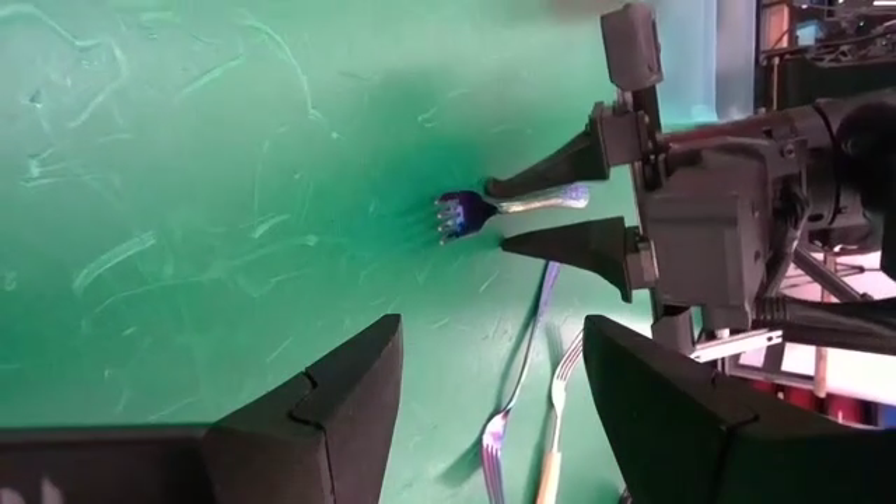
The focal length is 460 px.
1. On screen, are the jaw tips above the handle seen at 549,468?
yes
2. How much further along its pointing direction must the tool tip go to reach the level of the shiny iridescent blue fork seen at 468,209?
14.2 centimeters
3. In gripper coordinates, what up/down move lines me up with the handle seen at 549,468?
down 19.8 centimeters
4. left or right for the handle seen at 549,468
right
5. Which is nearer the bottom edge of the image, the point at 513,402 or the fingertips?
the point at 513,402
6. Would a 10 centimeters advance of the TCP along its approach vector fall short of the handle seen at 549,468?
yes
